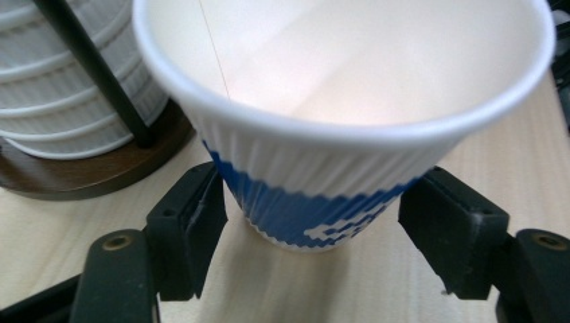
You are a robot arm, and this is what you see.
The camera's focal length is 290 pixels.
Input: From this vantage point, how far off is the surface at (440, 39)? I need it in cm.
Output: 7.0 centimetres
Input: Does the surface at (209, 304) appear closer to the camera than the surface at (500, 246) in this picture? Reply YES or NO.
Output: NO
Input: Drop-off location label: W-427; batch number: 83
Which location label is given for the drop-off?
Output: The drop-off location label is W-427.
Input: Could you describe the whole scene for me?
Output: A white cup with a blue band sits between two black gripper fingers above a pale, wood-look surface. To the left, a stack of white ribbed cups stands on a round dark brown base beside a thin dark rod.
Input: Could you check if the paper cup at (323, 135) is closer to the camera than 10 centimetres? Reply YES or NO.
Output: YES
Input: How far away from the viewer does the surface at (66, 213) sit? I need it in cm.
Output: 12.2 centimetres
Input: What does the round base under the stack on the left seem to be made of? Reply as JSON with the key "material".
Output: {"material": "wood"}
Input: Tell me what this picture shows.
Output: A robotic gripper's black fingers are on either side of a white and blue paper cup, with a stack of white cups nearby.
